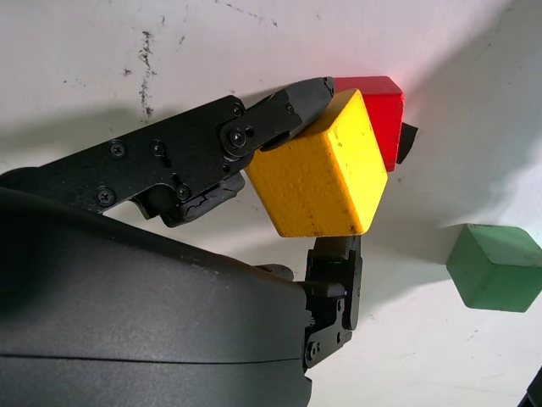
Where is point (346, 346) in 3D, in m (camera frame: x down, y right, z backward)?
(0.153, 0.074, -0.356)

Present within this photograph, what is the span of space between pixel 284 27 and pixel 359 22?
4.6 cm

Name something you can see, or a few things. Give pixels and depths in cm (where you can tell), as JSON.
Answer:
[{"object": "red block", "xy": [383, 108], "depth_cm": 18.3}, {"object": "green block", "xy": [495, 266], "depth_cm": 23.3}, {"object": "yellow block", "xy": [320, 171]}]

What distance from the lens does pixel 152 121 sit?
0.25 m

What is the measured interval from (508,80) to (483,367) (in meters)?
0.29

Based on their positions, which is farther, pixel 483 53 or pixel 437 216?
pixel 437 216

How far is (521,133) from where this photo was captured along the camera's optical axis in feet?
0.76

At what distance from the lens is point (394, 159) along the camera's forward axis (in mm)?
196

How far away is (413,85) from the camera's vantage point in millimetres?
219

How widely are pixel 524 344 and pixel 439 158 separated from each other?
0.756 ft

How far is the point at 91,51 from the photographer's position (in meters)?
0.22

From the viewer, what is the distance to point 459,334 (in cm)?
33.0

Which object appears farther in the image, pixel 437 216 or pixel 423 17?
pixel 437 216

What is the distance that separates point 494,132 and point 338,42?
0.418 feet

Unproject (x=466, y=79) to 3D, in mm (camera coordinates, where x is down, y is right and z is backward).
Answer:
(-81, 123, -215)

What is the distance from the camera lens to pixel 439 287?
30.4 centimetres

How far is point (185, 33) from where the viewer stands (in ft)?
0.70
